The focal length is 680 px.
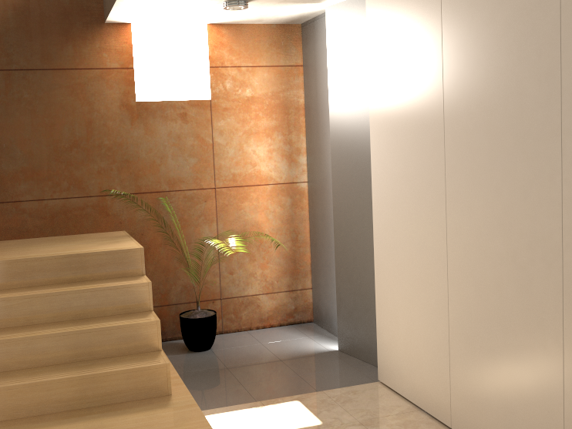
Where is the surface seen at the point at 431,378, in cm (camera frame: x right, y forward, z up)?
(78, 375, -89)

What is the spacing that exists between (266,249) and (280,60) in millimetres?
1575

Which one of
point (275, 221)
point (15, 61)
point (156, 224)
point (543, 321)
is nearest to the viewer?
point (543, 321)

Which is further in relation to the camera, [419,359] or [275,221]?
[275,221]

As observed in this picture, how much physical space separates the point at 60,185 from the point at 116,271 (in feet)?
3.81

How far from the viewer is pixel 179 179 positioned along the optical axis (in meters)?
5.42

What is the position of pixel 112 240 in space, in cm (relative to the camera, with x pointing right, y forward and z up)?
(-122, 475, -18)

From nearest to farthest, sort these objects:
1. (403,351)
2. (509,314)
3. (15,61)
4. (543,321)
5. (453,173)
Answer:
(543,321)
(509,314)
(453,173)
(403,351)
(15,61)

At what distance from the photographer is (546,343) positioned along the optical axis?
287 cm

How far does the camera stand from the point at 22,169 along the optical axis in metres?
5.00

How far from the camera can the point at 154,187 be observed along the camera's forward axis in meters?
5.35

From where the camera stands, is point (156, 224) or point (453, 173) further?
point (156, 224)

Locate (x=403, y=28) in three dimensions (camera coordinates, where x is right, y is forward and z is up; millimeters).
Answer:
(635, 3723, 1011)

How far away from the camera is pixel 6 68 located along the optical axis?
4903 millimetres

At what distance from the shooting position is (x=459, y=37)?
3.26m

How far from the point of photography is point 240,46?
18.0 ft

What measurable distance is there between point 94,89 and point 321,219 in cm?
206

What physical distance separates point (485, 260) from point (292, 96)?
2.88m

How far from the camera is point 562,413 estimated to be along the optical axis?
2823mm

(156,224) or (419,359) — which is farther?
(156,224)

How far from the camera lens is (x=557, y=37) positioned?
2.67 m

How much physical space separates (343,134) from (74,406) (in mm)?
2512

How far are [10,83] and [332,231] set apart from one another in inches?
105
